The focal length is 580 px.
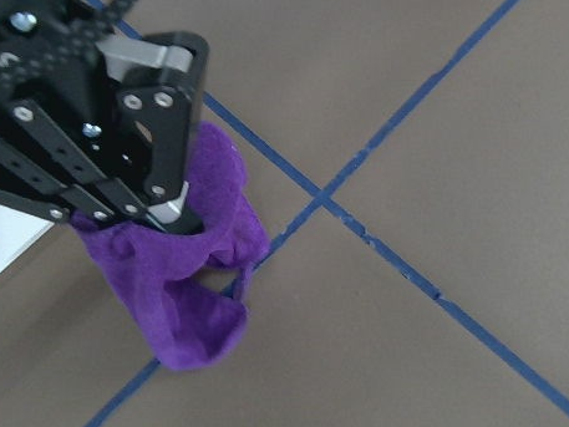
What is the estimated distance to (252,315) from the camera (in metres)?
0.477

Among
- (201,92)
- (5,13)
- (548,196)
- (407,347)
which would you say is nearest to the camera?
(5,13)

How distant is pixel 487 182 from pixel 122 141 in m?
0.362

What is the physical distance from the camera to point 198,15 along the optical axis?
1.903 feet

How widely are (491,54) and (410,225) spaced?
19.1 centimetres

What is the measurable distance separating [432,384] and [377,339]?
5.3 cm

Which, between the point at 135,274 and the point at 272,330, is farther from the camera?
the point at 272,330

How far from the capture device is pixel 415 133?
1.707ft

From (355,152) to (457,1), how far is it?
192 mm

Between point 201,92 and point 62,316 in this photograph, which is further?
point 62,316

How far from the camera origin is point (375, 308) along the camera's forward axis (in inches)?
18.59

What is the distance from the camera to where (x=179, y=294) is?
1.550 feet

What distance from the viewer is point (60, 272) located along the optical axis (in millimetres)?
501

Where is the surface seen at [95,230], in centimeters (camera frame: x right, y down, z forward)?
(-9.0, 0.8, 27.3)

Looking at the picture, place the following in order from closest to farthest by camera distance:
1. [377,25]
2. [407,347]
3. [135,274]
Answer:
[135,274] → [407,347] → [377,25]

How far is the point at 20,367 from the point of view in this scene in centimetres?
47.6

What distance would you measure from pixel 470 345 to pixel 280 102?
27.0 centimetres

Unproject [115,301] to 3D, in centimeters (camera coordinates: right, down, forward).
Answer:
(-14.3, 7.5, 48.9)

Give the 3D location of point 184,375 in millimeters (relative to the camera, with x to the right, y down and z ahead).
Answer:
(-80, 130, 465)

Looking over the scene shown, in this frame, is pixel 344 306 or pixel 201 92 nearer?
pixel 201 92

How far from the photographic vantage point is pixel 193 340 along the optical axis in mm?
461

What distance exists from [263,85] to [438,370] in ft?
0.978

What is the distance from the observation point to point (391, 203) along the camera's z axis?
50.0cm
